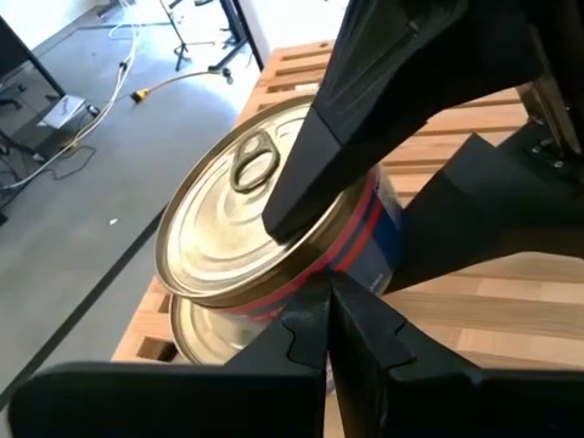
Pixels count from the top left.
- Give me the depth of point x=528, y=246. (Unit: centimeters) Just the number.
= 12
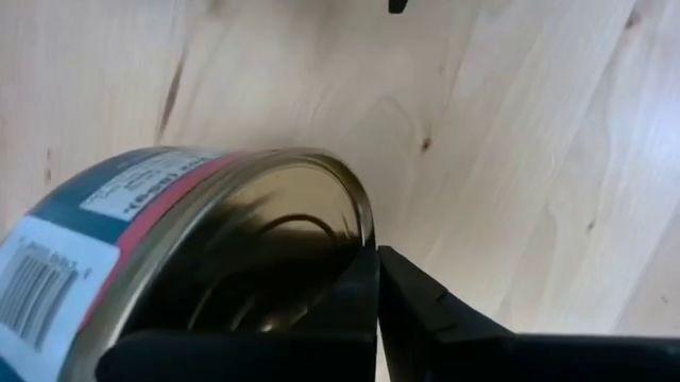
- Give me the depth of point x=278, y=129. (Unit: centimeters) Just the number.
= 11
